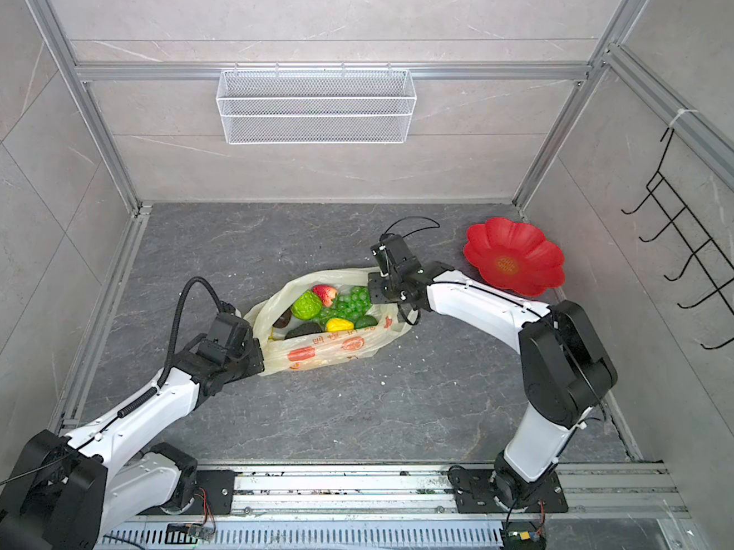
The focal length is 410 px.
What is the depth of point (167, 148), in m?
1.112
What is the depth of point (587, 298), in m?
0.980
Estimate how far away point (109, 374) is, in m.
0.898
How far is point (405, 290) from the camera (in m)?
0.681
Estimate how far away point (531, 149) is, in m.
1.125
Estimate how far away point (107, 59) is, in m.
0.927
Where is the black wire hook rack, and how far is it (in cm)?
(663, 189), 77.4 cm
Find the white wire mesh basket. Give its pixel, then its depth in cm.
(256, 111), 90.2 cm
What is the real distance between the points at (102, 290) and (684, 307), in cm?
127.4
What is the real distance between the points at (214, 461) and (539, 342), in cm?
64.2
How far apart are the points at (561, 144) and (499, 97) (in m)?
0.238
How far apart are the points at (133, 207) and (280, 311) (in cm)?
64.9
